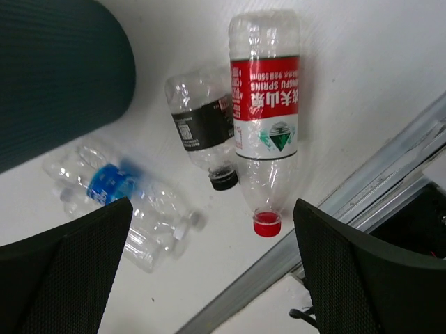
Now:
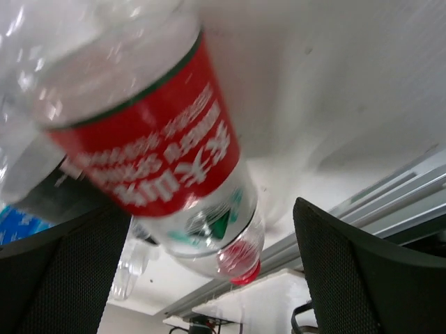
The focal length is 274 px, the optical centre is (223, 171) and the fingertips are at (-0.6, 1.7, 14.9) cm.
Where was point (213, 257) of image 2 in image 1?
[271, 162]
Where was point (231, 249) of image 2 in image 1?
[281, 163]
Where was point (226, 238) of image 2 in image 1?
[282, 152]
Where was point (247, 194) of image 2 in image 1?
[295, 137]
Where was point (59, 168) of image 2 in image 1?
[218, 101]
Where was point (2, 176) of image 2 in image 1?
[186, 101]
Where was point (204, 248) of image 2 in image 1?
[271, 152]
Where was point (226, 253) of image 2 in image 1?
[277, 165]
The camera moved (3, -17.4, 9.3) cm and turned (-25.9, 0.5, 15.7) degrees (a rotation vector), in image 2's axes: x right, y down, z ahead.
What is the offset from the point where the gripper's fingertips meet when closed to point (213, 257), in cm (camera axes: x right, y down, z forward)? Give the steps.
In image 1: (271, 162)
Lens distortion: small
With the camera's turn undone = (271, 162) rotated by (25.9, -0.5, -15.7) degrees = (252, 13)
Disparity in y = 13 - 257 = -244 px
Pixels from centre = 13 - 171 = -158 px
Depth = (focal length · move down - pixels from centre · move ahead) / disparity = (274 · (-17.4) - (-158) · 9.3) / (-244) = (-4767.6 - (-1469.4)) / (-244) = -3298.2 / (-244) = 13.5 cm
Right of the camera = (x - centre x) · depth / focal length = (213 - 223) · 13.5 / 274 = -0.5 cm
Down from the camera = (y - centre y) · depth / focal length = (257 - 171) · 13.5 / 274 = 4.2 cm
From the fingertips = (right, down, depth) - fingertips = (-0.5, 4.2, 13.5) - (-0.6, 1.7, 14.9) = (0.1, 2.5, -1.4) cm
Between the fingers? maybe
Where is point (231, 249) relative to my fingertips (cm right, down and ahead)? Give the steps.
In image 1: (281, 163)
Lens distortion: small
With the camera's turn undone = (281, 163) rotated by (25.9, -0.5, -15.7) degrees = (263, 11)
Disparity in y = 11 - 249 = -238 px
Pixels from centre = 11 - 171 = -160 px
Depth = (focal length · move down - pixels from centre · move ahead) / disparity = (274 · (-17.4) - (-160) · 9.3) / (-238) = (-4767.6 - (-1488)) / (-238) = -3279.6 / (-238) = 13.8 cm
Right of the camera = (x - centre x) · depth / focal length = (231 - 223) · 13.8 / 274 = 0.4 cm
Down from the camera = (y - centre y) · depth / focal length = (249 - 171) · 13.8 / 274 = 3.9 cm
From the fingertips = (right, down, depth) - fingertips = (0.4, 3.9, 13.8) - (-0.6, 1.7, 14.9) = (1.0, 2.2, -1.1) cm
Between the fingers? maybe
